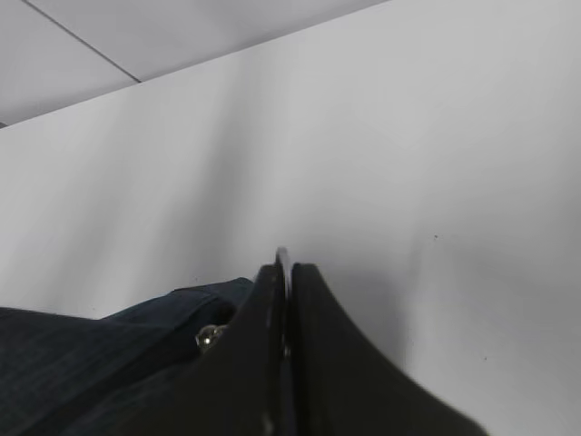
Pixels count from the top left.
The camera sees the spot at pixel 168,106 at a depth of 0.43 meters.
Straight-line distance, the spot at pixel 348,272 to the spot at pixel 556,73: 0.15 meters.
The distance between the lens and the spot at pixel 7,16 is 0.41 meters.
